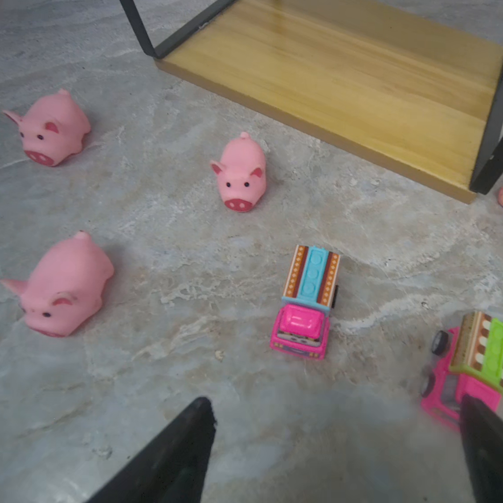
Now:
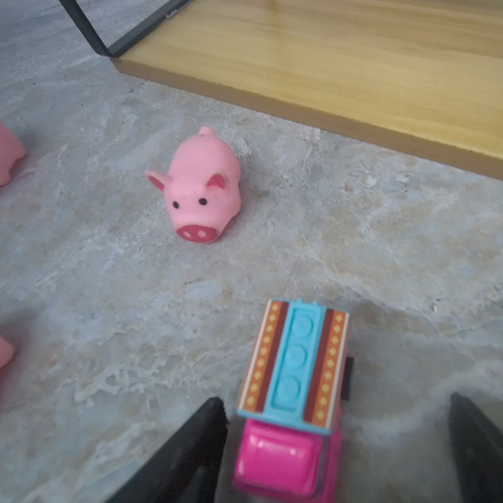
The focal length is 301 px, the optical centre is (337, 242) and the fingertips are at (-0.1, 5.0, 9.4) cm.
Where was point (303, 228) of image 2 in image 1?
[307, 208]
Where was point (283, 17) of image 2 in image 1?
[293, 44]
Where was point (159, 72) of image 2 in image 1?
[196, 77]
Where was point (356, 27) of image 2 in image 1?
[349, 64]
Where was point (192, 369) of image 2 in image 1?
[237, 288]
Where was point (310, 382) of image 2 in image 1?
[320, 285]
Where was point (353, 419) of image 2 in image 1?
[336, 319]
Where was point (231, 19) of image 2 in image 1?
[252, 39]
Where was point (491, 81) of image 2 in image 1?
[439, 122]
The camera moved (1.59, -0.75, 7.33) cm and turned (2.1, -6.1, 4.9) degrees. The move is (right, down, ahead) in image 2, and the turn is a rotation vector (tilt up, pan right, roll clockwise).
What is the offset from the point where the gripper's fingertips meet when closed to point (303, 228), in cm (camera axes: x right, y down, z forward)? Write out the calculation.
In image 1: (307, 208)
Lens distortion: small
Without the rotation = (307, 208) rotated by (-2.1, 6.1, -4.9) degrees = (337, 221)
Disparity in x = 337 - 303 = 34 px
Pixels from centre = 337 - 337 = 0 px
Depth = (focal length * move right - pixels from centre * move ahead) / disparity = (301 * 1.59 - 0 * 7.33) / 34 = (478.59 - 0) / 34 = 478.59 / 34 = 14.1 cm
Right of the camera = (x - centre x) * depth / focal length = (303 - 337) * 14.1 / 301 = -1.6 cm
Down from the camera = (y - centre y) * depth / focal length = (228 - 242) * 14.1 / 301 = -0.7 cm
Offset = (right, down, depth) - fingertips = (-1.6, -0.7, 14.1) - (-0.1, 5.0, 9.4) = (-1.5, -5.7, 4.7) cm
Would the fingertips close on that exact spot? no
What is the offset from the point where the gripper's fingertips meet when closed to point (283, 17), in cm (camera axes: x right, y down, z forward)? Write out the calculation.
In image 1: (293, 44)
Lens distortion: small
Without the rotation = (293, 44) rotated by (-2.1, 6.1, -4.9) degrees = (310, 65)
Disparity in y = 65 - 17 = 48 px
Pixels from centre = 65 - 242 = -177 px
Depth = (focal length * move down - pixels from centre * move ahead) / disparity = (301 * (-0.75) - (-177) * 7.33) / 48 = (-225.75 - (-1297.41)) / 48 = 1071.66 / 48 = 22.3 cm
Right of the camera ~ -4.0 cm
Down from the camera ~ -15.7 cm
Offset = (right, down, depth) - fingertips = (-4.0, -15.7, 22.3) - (-0.1, 5.0, 9.4) = (-3.9, -20.7, 12.9) cm
Would the fingertips close on that exact spot? no
